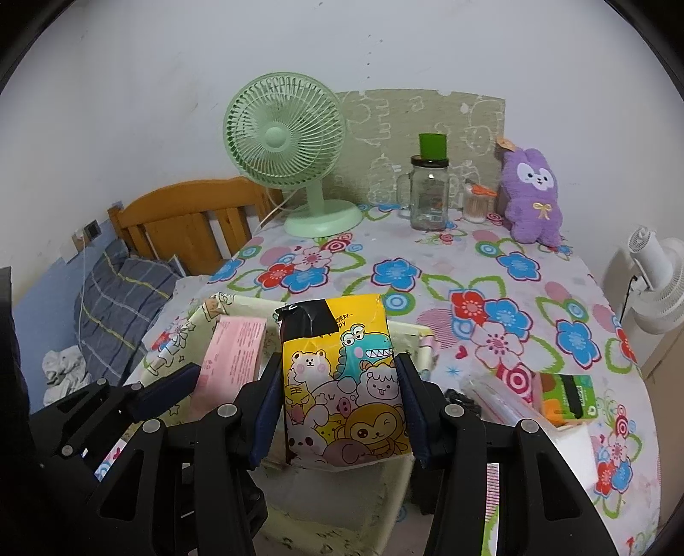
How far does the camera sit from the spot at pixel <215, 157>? The camera is 64.0cm from the spot at pixel <215, 157>.
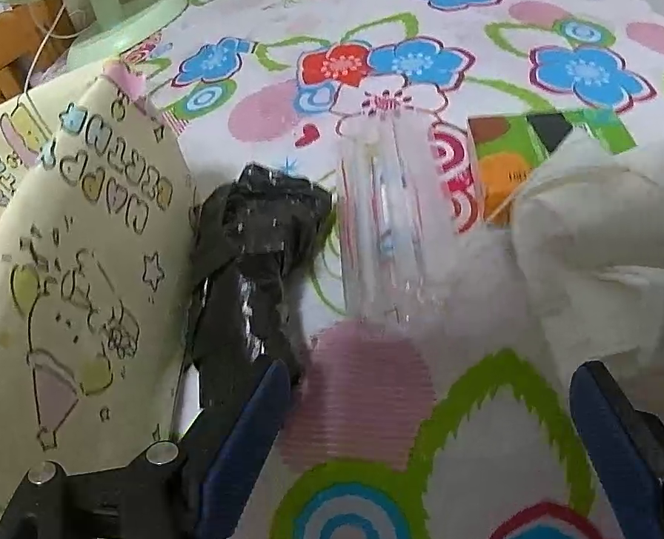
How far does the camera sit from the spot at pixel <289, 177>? The camera is 19.5cm from the spot at pixel <289, 177>.
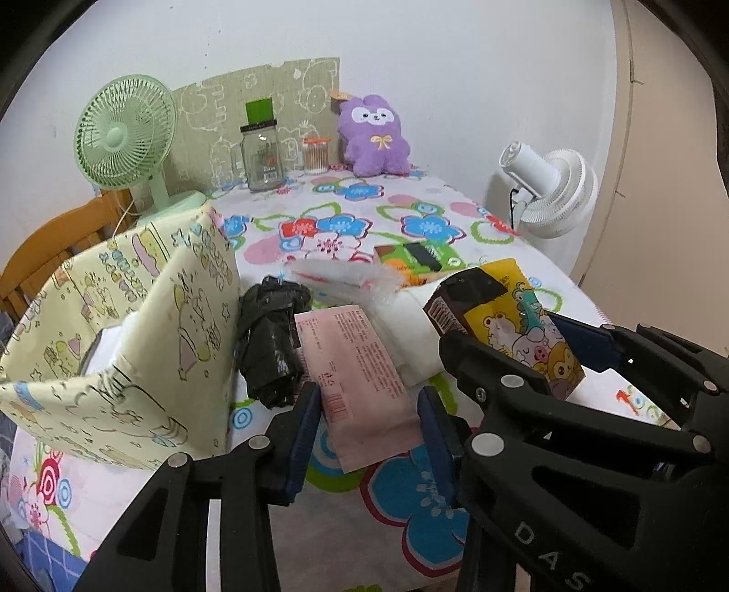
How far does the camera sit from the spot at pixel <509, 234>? The camera is 33.4cm from the spot at pixel <509, 234>.
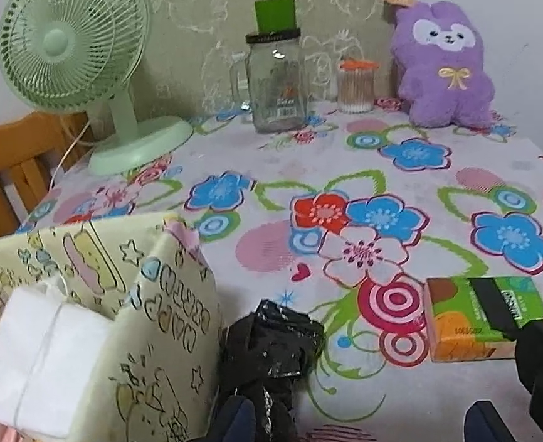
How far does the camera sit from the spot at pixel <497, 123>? The camera is 49.4cm from the spot at pixel <497, 123>.
